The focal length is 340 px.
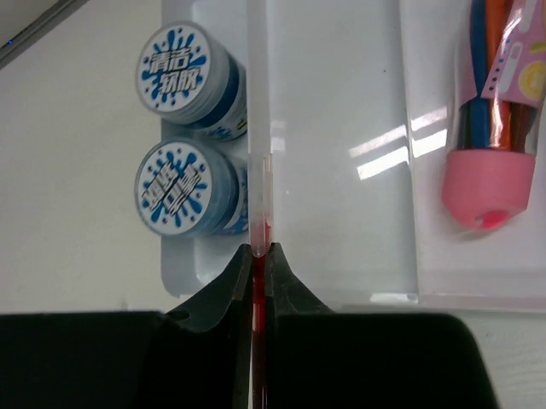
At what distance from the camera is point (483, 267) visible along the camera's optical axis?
0.20m

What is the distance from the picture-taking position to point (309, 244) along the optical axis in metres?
0.25

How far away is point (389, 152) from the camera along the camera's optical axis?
22.8 centimetres

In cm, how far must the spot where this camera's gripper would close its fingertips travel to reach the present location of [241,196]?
8.6

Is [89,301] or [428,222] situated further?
[89,301]

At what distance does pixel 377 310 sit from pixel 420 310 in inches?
1.04

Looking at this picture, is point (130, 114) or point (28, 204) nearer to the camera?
point (130, 114)

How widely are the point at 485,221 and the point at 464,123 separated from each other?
0.06 metres

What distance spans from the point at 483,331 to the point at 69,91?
44.0 cm

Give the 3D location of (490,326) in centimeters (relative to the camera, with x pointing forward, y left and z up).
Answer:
(20.0, -12.9, -7.2)

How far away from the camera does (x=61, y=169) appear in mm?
363

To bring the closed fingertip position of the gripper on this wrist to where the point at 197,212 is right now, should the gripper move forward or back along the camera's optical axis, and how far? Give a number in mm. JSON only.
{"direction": "forward", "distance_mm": 55}

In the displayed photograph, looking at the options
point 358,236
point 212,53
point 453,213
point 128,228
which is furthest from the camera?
point 128,228

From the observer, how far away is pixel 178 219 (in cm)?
20.9

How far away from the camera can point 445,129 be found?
0.21 metres

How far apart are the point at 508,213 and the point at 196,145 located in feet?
0.59

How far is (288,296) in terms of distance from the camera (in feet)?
0.28

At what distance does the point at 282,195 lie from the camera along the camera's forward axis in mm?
256

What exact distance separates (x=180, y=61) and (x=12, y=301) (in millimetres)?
352

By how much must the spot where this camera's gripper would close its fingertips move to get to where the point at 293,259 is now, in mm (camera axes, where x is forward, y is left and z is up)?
(101, -19, -20)

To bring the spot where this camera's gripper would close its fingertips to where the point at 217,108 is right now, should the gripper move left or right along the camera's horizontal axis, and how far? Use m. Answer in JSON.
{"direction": "left", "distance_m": 0.034}

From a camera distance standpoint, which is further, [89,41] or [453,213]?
[89,41]

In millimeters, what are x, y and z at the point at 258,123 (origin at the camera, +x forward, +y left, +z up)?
(261, 13, 64)

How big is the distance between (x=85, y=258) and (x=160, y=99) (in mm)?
206

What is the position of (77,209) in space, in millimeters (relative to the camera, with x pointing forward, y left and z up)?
(349, 206, -2)

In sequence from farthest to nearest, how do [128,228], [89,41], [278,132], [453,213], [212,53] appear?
[89,41]
[128,228]
[278,132]
[212,53]
[453,213]

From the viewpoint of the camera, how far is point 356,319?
3.3cm
